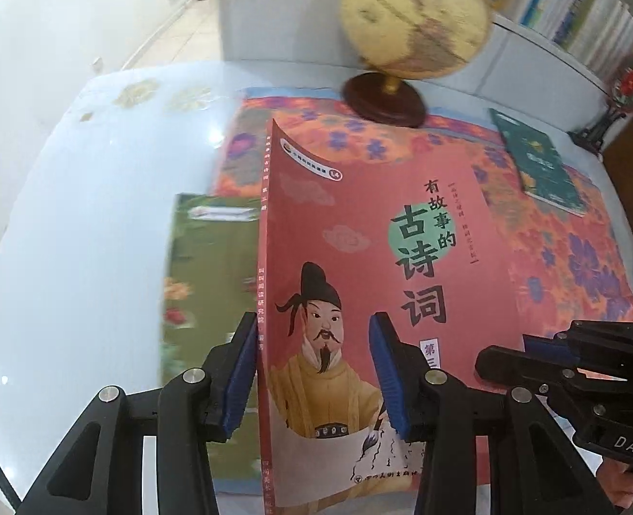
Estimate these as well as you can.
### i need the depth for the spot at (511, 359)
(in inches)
4.8 inches

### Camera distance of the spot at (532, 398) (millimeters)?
59 millimeters

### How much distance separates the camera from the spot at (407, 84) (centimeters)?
40.9 centimeters

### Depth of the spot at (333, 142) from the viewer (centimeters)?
33.4 centimeters

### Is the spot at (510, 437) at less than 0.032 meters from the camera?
nope

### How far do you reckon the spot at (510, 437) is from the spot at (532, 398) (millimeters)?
15 millimeters

